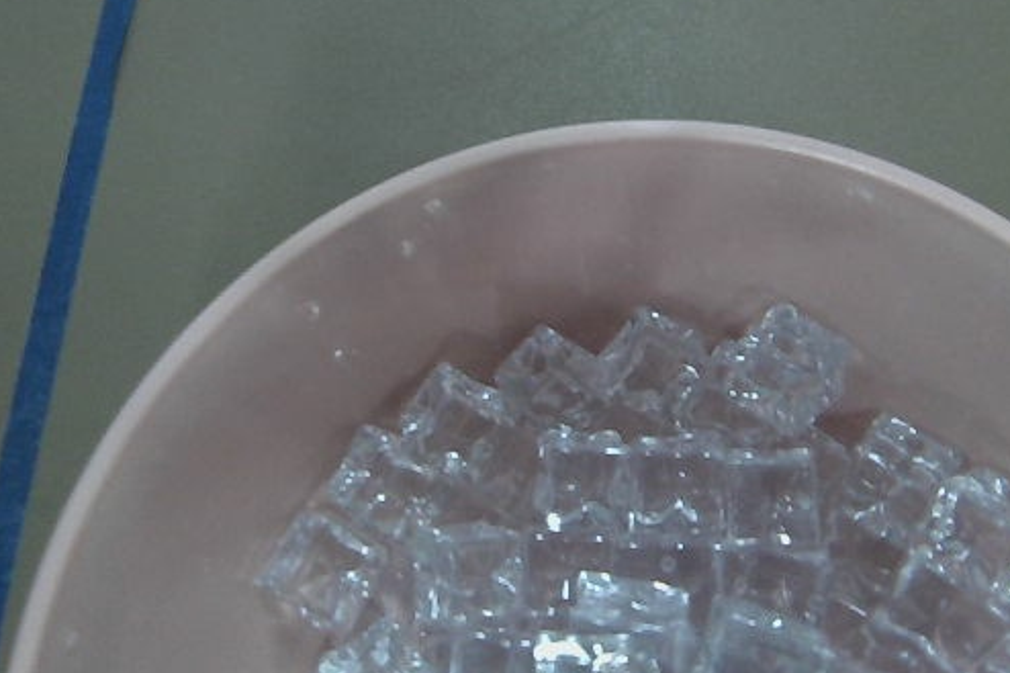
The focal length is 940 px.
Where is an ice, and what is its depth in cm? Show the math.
Location: (322, 571)
Edges: (279, 546), (365, 598)
Size in pixels = √((365 − 279)² + (598 − 546)²) = 100 px
Actual size ≈ 2.2 cm
Distance from the camera = focal length × actual size / size in pixels = 940 × 2.2 / 100 = 20.7 cm
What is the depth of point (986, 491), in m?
0.190
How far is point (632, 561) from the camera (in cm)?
20.1
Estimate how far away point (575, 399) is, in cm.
21.5
